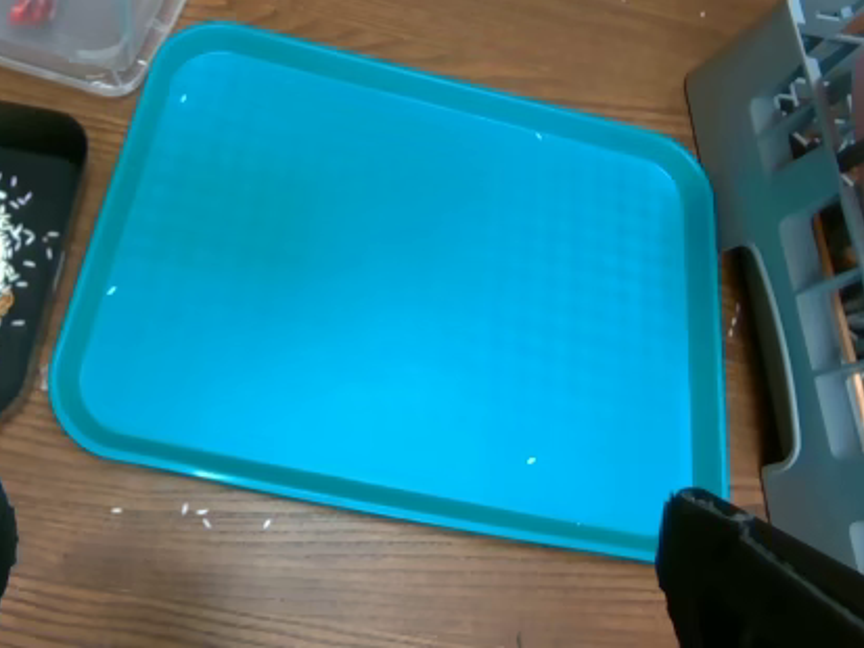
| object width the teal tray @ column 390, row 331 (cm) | 41.0 |
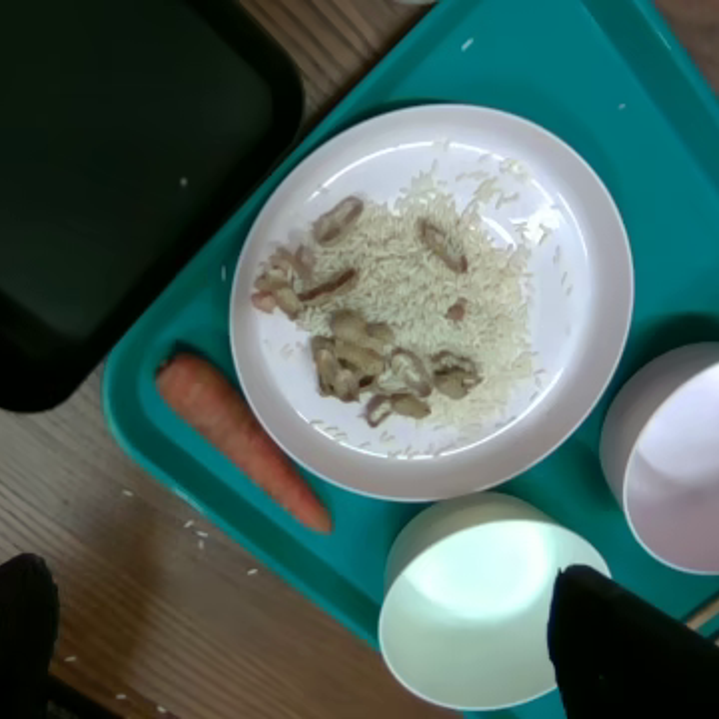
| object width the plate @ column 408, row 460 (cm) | 18.5 |
